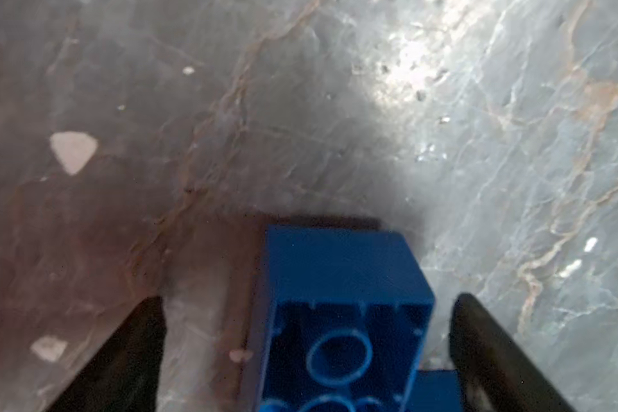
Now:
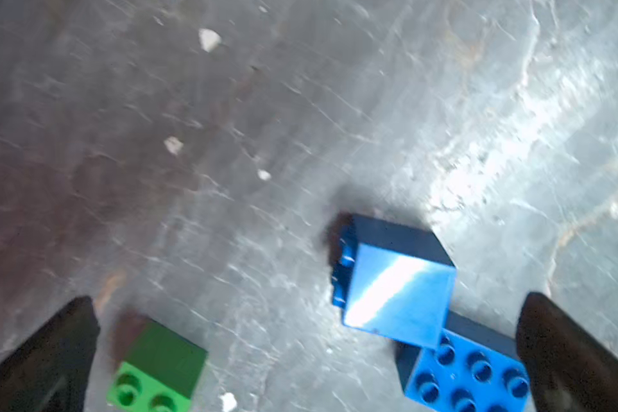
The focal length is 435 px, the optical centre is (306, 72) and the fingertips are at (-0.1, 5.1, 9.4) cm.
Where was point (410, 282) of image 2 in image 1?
out of view
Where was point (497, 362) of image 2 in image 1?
out of view
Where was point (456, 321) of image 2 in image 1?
out of view
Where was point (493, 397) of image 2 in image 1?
out of view
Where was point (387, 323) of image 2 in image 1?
out of view
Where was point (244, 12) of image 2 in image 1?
[143, 82]
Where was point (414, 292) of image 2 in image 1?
out of view
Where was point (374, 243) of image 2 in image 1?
out of view
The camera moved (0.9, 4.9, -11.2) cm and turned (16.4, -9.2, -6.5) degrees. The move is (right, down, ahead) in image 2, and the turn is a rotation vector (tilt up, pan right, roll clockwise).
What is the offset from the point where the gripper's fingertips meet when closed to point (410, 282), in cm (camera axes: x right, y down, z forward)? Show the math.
Match in image 1: out of view, so can't triangulate
Estimated depth ≈ 16.7 cm
Right of the camera ≈ 4.0 cm
Down from the camera ≈ 7.6 cm
Offset = (right, down, depth) − fingertips = (4.0, 7.6, 16.7) − (-0.1, 5.1, 9.4) = (4.1, 2.5, 7.3) cm
Between the fingers? no
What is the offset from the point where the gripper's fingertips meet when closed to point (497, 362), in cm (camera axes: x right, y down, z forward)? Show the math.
Match in image 1: out of view, so can't triangulate
Estimated depth ≈ 17.9 cm
Right of the camera ≈ 7.9 cm
Down from the camera ≈ 11.2 cm
Offset = (right, down, depth) − fingertips = (7.9, 11.2, 17.9) − (-0.1, 5.1, 9.4) = (8.0, 6.1, 8.5) cm
Between the fingers? no
